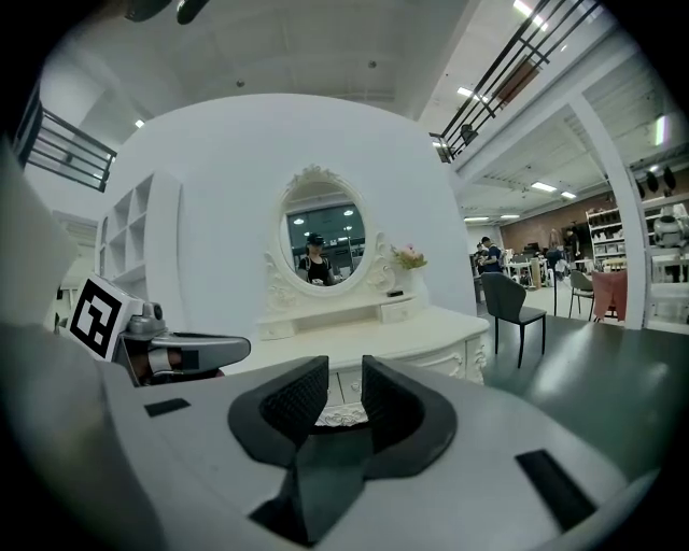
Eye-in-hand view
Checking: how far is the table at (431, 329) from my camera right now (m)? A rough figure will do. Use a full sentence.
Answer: The depth of the table at (431, 329) is 0.47 meters.
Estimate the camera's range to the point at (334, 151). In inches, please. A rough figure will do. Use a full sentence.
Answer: From the viewpoint of this photo, the point at (334, 151) is 32 inches away.
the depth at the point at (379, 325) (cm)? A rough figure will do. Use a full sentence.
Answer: From where the picture was taken, the point at (379, 325) is about 63 centimeters away.
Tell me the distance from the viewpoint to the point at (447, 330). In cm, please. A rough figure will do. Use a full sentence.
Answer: The range from the camera to the point at (447, 330) is 43 centimeters.
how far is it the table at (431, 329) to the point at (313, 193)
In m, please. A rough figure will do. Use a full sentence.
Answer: The vector from the table at (431, 329) to the point at (313, 193) has a length of 0.85 meters.
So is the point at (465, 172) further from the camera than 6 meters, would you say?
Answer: no
